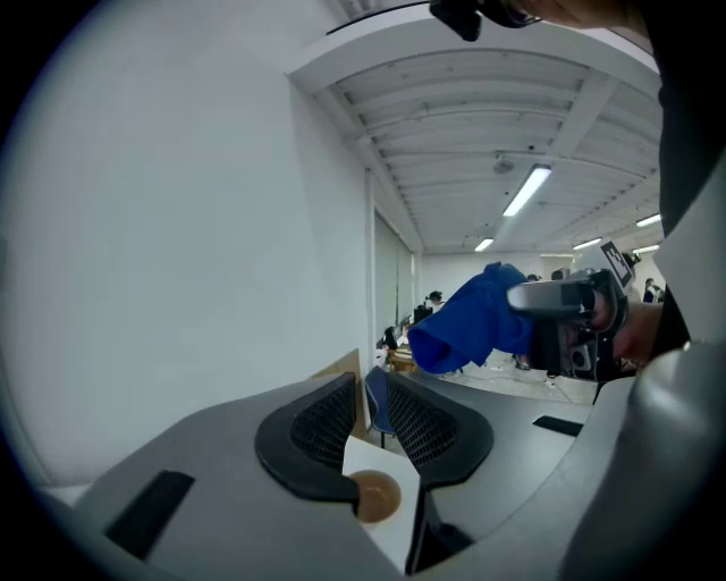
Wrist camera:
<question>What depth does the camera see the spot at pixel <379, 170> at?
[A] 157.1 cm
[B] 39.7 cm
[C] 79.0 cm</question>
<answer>A</answer>
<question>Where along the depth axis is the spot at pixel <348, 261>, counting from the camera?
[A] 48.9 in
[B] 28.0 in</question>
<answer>A</answer>
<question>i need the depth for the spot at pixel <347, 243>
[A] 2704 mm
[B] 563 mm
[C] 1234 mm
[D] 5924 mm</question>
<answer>C</answer>
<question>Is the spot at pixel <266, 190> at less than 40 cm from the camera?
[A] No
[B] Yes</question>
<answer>A</answer>
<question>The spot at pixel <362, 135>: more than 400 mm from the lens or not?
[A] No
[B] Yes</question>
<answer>B</answer>
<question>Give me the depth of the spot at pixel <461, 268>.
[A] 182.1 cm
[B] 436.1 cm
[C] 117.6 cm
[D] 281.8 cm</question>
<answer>B</answer>
